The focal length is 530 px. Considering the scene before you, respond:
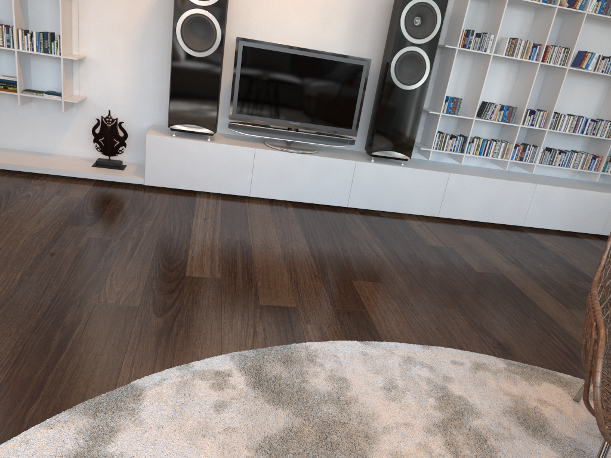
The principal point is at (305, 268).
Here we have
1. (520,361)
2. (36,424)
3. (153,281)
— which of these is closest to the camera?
(36,424)

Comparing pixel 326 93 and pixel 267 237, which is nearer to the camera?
pixel 267 237

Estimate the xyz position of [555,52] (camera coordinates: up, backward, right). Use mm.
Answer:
(1386, -3376, 1598)

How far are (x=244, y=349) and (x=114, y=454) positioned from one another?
60cm

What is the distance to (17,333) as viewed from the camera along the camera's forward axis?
1.67 m

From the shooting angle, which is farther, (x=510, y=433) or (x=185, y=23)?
(x=185, y=23)

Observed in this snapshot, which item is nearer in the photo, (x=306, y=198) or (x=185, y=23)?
(x=185, y=23)

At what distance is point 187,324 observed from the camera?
1873mm

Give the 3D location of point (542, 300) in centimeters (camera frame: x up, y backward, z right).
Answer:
(-16, -258, 116)

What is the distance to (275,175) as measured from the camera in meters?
3.30

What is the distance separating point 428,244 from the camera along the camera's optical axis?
10.1 feet

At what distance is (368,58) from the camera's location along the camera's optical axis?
135 inches

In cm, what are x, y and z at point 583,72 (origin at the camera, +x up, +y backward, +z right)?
(137, -368, 194)

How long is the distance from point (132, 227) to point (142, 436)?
150cm

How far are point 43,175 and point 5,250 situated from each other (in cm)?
114

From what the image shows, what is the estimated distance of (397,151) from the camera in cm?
338

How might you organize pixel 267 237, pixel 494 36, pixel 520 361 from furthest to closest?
pixel 494 36, pixel 267 237, pixel 520 361

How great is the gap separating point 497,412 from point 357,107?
2265 mm

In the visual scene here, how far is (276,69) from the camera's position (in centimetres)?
319

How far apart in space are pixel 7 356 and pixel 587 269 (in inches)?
118

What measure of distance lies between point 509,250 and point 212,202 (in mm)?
1827

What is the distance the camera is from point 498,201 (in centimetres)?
360

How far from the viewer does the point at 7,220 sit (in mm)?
2450
